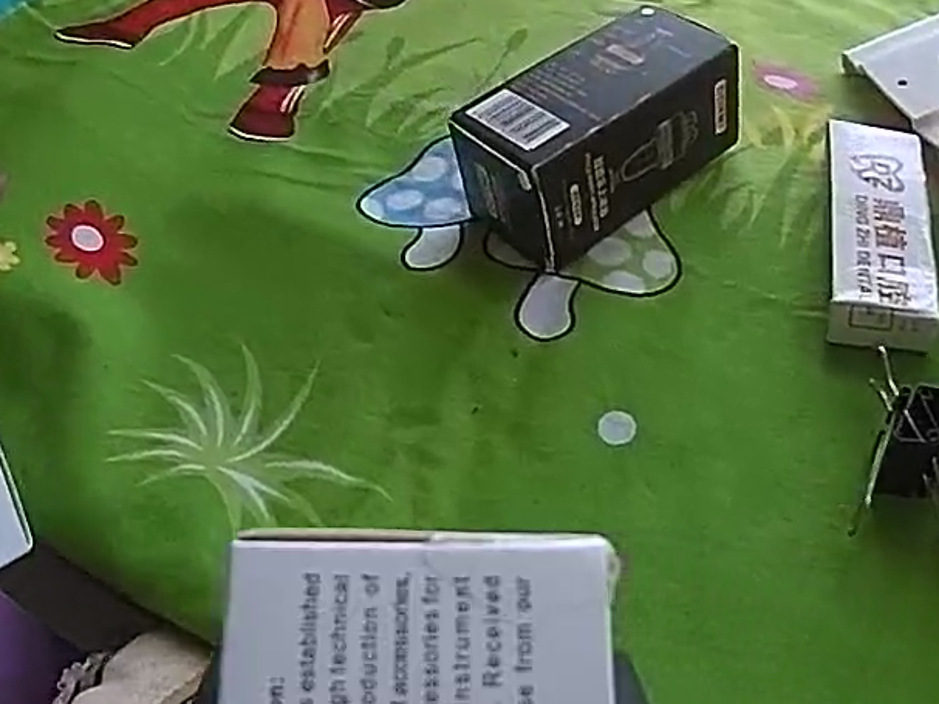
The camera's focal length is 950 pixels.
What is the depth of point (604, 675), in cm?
8.9
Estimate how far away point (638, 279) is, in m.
0.261
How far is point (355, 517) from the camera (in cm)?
23.2
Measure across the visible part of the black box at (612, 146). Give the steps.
Physical size ≈ 5.3 cm
Endpoints: (551, 56), (652, 204)
Size in pixels = √((652 - 551)² + (204 - 56)²) = 179 px
